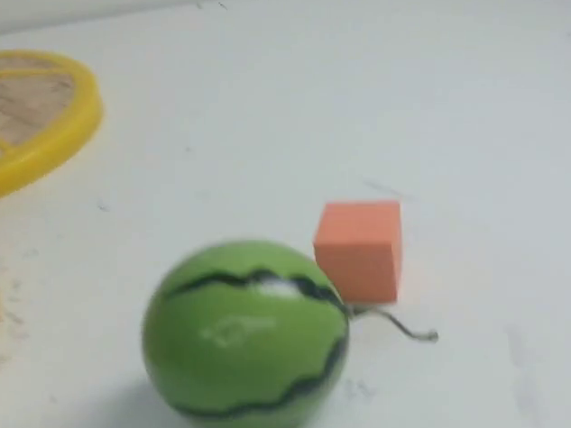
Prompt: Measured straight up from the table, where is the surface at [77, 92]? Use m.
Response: 0.019

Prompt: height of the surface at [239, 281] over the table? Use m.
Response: 0.070

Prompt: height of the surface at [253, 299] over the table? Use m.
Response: 0.066

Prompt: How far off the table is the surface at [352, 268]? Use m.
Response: 0.018

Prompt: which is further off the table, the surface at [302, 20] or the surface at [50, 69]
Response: surface at [50, 69]

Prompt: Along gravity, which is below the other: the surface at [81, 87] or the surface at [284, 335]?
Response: surface at [81, 87]

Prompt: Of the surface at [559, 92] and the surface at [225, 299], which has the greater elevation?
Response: surface at [225, 299]

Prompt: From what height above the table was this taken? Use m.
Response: 0.232

